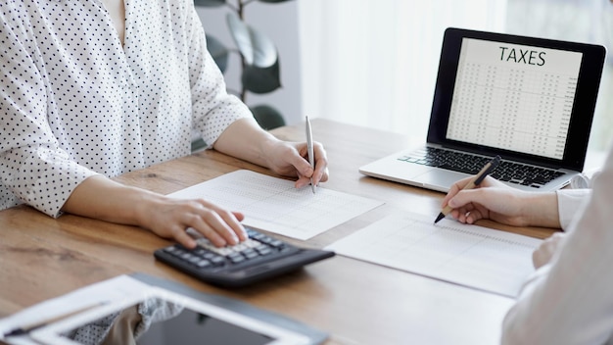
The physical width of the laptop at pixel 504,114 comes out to 0.28 metres.
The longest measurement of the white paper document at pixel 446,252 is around 0.27 metres.
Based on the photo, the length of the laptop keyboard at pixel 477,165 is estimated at 0.26 metres.
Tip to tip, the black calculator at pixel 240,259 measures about 0.23 metres.
